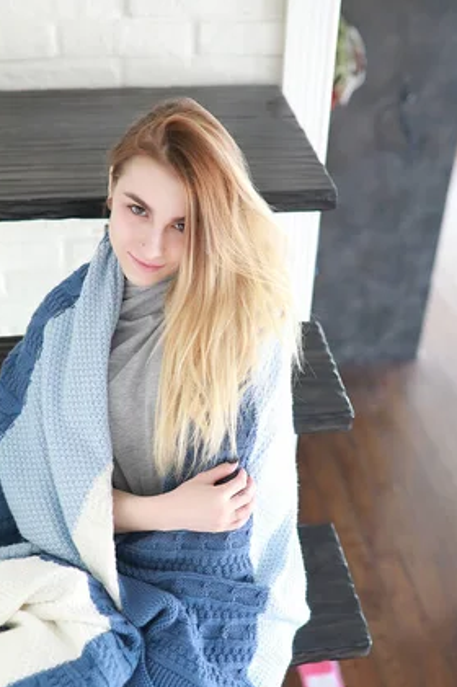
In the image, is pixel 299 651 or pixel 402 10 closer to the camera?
pixel 299 651

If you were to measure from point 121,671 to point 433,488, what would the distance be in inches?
71.1

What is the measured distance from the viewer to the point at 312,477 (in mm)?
2786

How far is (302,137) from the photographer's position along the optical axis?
147cm

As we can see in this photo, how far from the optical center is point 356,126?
2.86 m

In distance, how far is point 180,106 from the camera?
1.13m

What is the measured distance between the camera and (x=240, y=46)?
1620 mm

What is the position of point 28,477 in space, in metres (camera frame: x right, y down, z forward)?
(-0.25, 0.17, 1.21)

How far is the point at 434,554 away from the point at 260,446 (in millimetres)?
1464

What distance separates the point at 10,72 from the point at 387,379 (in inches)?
76.1

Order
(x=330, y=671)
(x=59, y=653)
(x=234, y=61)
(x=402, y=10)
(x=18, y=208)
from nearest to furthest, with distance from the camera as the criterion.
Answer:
(x=59, y=653) < (x=18, y=208) < (x=234, y=61) < (x=330, y=671) < (x=402, y=10)

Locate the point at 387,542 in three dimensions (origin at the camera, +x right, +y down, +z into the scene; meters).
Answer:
(0.42, 0.52, 2.56)

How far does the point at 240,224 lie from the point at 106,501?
0.36 metres

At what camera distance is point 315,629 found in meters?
1.42

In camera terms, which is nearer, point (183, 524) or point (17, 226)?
point (183, 524)

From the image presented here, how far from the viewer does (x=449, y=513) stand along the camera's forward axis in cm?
266

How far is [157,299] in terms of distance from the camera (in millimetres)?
1195

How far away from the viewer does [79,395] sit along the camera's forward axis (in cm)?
116

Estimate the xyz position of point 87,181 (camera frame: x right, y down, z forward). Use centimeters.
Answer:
(-19, -22, 133)

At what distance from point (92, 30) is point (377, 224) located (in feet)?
5.40

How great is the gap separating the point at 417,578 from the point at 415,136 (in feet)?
4.21

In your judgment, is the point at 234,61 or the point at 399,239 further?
the point at 399,239

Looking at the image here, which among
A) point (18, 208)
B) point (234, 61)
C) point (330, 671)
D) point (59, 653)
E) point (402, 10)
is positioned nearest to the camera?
point (59, 653)
